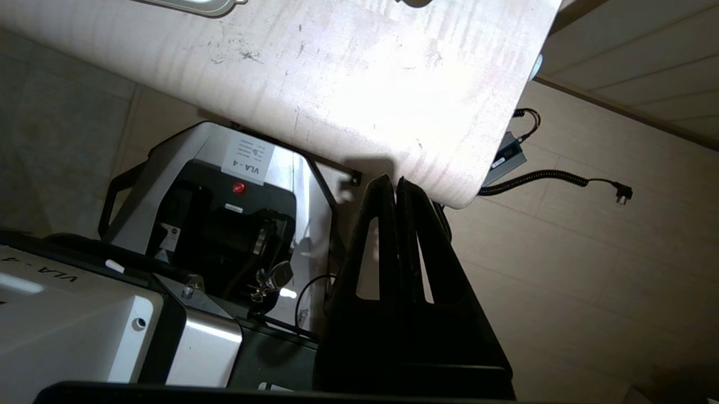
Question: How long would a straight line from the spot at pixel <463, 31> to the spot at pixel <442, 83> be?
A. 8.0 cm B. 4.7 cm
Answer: B

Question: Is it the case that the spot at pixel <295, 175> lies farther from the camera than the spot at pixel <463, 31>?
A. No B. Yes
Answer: B

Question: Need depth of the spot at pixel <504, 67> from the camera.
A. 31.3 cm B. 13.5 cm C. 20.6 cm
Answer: A

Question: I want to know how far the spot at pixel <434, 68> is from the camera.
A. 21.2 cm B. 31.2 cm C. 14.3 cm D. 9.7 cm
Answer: B

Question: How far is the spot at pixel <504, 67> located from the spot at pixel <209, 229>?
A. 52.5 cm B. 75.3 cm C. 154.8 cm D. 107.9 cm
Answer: B

